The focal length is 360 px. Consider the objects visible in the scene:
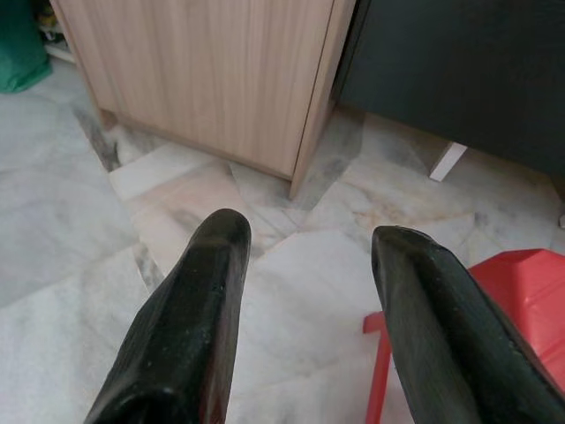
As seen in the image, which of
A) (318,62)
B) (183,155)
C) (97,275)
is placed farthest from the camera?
(183,155)

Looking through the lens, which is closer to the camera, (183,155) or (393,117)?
(393,117)

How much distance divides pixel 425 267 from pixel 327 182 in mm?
959

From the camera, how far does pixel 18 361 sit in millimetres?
673

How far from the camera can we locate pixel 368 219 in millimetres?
971

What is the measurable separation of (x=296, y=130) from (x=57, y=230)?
1.947 ft

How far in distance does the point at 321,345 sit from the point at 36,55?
44.96 inches

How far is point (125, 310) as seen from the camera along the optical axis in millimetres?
750

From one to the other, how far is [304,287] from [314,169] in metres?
0.365

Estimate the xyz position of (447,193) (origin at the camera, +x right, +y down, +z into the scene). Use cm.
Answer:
(48.0, -5.6, 107.0)

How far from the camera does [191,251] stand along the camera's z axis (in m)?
0.074

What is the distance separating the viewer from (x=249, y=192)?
96.2cm

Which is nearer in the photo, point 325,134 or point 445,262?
point 445,262

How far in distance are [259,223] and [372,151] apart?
17.61 inches

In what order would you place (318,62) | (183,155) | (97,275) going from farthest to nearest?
(183,155)
(97,275)
(318,62)

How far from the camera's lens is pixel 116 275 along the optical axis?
78.8 cm

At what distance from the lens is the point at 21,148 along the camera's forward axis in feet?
3.057

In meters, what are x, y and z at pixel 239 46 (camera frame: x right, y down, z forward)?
(-0.085, -0.306, 0.664)

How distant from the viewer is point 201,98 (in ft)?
2.611

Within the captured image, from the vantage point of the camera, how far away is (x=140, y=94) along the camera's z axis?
85.0 centimetres

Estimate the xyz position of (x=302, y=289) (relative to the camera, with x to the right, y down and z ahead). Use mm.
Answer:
(38, 179, 833)

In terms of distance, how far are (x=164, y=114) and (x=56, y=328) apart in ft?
1.710
